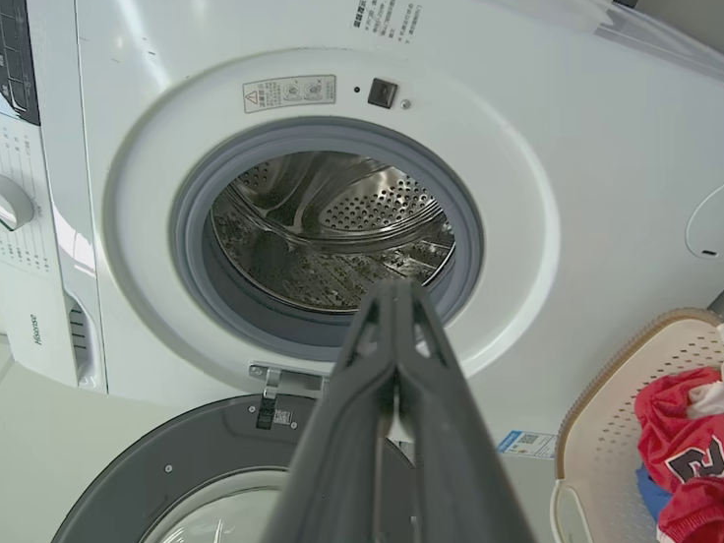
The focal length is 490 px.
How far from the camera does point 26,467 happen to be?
3.981ft

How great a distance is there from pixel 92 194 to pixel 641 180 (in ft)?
1.731

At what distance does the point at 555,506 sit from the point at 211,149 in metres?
0.548

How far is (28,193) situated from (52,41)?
168 mm

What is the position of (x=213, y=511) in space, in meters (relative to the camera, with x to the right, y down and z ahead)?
(-0.170, 0.274, 0.564)

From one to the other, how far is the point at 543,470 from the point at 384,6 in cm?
84.0

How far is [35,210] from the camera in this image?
500 millimetres

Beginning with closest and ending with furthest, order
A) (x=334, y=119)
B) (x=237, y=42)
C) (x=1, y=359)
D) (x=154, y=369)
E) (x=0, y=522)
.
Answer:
(x=237, y=42)
(x=334, y=119)
(x=154, y=369)
(x=0, y=522)
(x=1, y=359)

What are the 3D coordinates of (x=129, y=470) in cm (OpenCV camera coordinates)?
(-26.7, 22.9, 57.0)

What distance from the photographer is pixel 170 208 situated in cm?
49.7

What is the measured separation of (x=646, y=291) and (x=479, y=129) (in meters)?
0.290

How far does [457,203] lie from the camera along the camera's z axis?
487 mm

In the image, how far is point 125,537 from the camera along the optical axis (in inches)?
21.38

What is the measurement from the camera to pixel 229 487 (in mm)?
580

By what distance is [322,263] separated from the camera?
2.978ft

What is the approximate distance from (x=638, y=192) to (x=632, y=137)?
0.204 ft

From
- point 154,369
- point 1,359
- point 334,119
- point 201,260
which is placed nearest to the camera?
point 334,119

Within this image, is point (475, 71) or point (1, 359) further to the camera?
point (1, 359)

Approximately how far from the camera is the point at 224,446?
601 millimetres

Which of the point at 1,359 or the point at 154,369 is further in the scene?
the point at 1,359

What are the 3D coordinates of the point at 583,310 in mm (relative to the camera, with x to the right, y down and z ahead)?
(262, 46, 561)

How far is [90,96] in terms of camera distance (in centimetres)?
41.4

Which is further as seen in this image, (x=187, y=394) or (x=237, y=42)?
(x=187, y=394)
